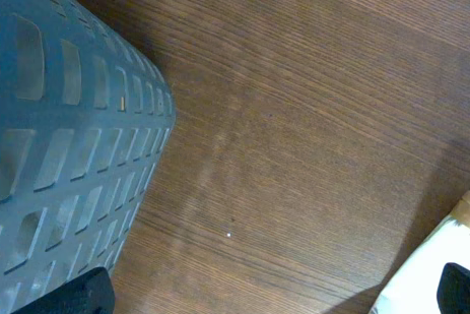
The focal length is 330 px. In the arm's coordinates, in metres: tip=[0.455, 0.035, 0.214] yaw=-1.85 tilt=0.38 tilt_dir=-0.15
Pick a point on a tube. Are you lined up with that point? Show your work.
Tube: at (467, 241)
Where the gripper would land: (290, 184)
Error right in the picture ≈ 0.147 m
Error up in the picture ≈ -0.040 m
Picture right, in the arm's axes = (cos(yaw), sin(yaw)) = (cos(-1.85), sin(-1.85)) = (-0.276, -0.961)
Picture up, in the arm's axes = (-sin(yaw), cos(yaw)) = (0.961, -0.276)
Move = error right × picture right + error up × picture up = 0.147 × (-0.276, -0.961) + (-0.040) × (0.961, -0.276) = (-0.079, -0.130) m
Goal = tip + move = (0.455, 0.035) + (-0.079, -0.130) = (0.376, -0.095) m
Length of the move = √((-0.079)² + (-0.130)²) = 0.152 m
Lined up (within 0.02 m)? 0.152 ≥ 0.02, so no
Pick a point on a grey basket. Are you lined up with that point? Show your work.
Grey basket: at (64, 115)
Where the gripper would land: (290, 184)
Error right in the picture ≈ -0.083 m
Error up in the picture ≈ 0.050 m
Picture right, in the arm's axes = (cos(yaw), sin(yaw)) = (cos(-1.85), sin(-1.85)) = (-0.276, -0.961)
Picture up, in the arm's axes = (-sin(yaw), cos(yaw)) = (0.961, -0.276)
Move = error right × picture right + error up × picture up = -0.083 × (-0.276, -0.961) + 0.050 × (0.961, -0.276) = (0.071, 0.066) m
Goal = tip + move = (0.455, 0.035) + (0.071, 0.066) = (0.526, 0.101) m
Length of the move = √(0.071² + 0.066²) = 0.097 m
Lined up (within 0.02 m)? 0.097 ≥ 0.02, so no
